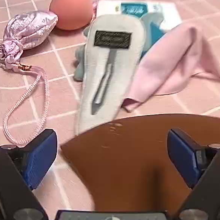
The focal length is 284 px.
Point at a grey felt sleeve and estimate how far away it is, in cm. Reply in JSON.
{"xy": [111, 64], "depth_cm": 24.6}
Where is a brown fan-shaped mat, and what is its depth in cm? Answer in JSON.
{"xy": [148, 155], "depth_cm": 18.8}
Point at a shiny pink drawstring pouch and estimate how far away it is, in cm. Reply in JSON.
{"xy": [30, 31], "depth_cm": 27.3}
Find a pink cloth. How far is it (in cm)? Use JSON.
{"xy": [173, 64], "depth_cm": 24.2}
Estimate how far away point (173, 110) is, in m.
0.231
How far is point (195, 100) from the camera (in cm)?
24.0
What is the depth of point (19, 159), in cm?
9.9
